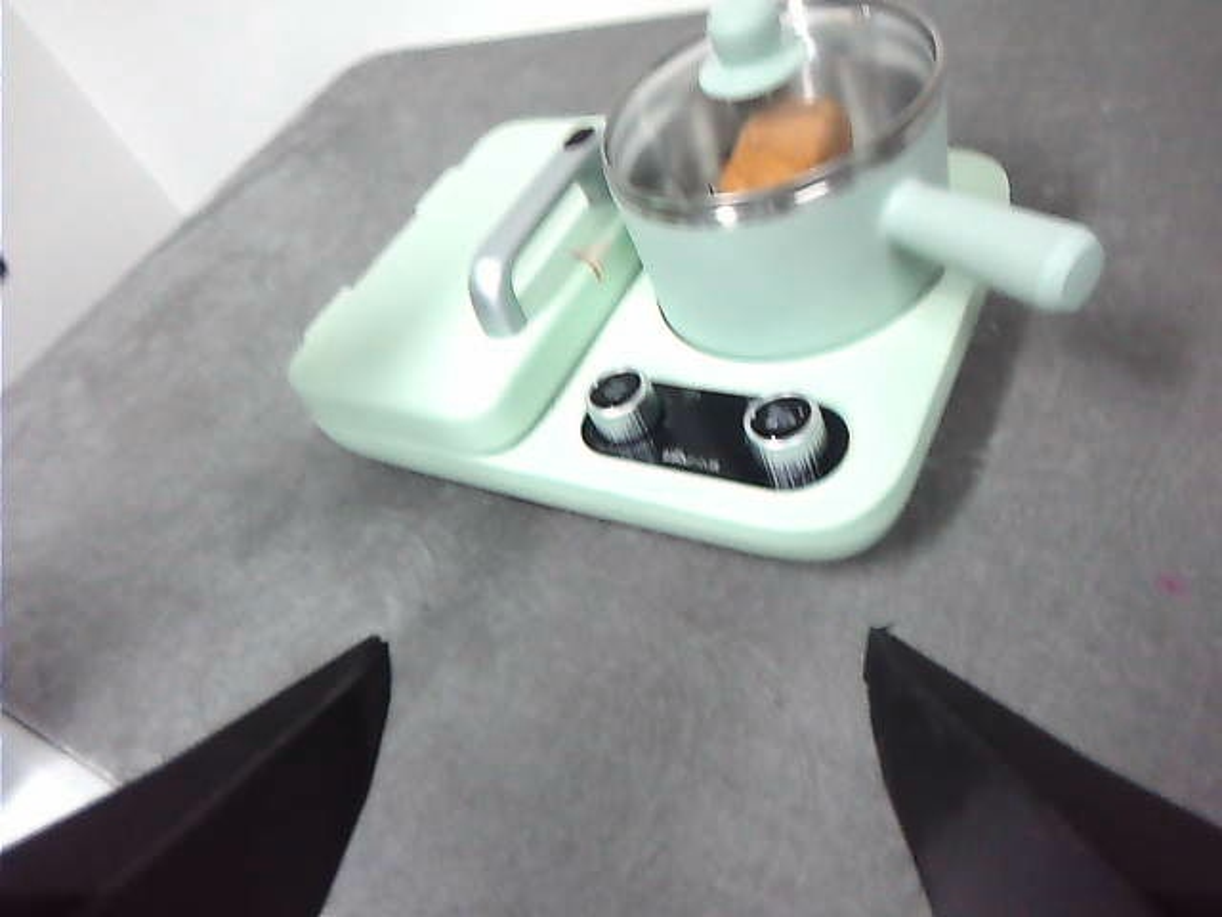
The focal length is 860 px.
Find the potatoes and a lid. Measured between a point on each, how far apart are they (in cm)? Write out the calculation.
Potatoes: pixel (789, 144), depth ≈ 37.5 cm
Lid: pixel (793, 96), depth ≈ 38.9 cm
Offset in the image plane ≈ 2.7 cm
Depth offset = 38.9 − 37.5 = 1.4 cm
Total distance = √(offset in the image plane² + depth offset²) = √(2.7² + 1.4²) = 3.0 cm
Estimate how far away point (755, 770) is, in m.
0.348
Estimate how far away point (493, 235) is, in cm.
43.6
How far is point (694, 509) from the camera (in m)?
0.380
